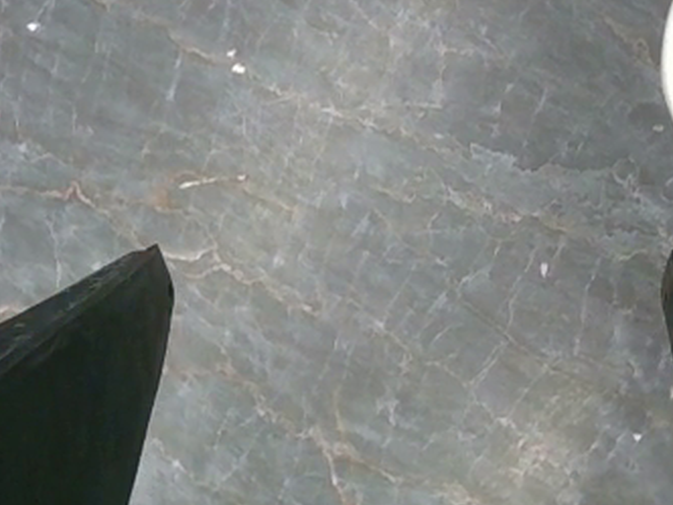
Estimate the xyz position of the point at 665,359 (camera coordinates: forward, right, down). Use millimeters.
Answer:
(354, 136, 44)

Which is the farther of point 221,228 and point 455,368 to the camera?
point 221,228

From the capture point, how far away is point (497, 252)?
0.371 meters

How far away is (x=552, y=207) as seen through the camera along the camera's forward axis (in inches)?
14.18

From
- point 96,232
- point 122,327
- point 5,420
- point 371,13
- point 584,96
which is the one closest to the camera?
point 5,420

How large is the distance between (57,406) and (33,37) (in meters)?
0.362

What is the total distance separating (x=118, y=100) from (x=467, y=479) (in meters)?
0.237

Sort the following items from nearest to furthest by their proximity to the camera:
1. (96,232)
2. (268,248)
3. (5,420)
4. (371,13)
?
(5,420) < (371,13) < (268,248) < (96,232)

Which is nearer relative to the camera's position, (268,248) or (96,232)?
(268,248)

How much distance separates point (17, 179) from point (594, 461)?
0.303 meters

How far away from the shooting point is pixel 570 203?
357mm

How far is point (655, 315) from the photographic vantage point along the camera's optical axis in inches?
13.89

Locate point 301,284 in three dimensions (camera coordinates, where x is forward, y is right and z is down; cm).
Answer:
(40.4, -1.5, 1.4)

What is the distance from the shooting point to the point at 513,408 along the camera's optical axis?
37.9cm

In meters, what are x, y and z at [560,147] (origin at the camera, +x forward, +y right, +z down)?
(0.355, 0.093, -0.044)

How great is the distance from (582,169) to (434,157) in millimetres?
63

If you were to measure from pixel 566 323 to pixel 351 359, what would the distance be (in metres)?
0.098

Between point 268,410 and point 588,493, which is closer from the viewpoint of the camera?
point 588,493

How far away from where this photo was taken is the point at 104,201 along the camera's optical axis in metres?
0.431

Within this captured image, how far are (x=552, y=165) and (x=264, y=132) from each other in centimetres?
13.0

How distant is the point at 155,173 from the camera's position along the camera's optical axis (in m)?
0.420

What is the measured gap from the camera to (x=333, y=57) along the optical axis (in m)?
0.382

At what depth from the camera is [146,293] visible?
141 mm
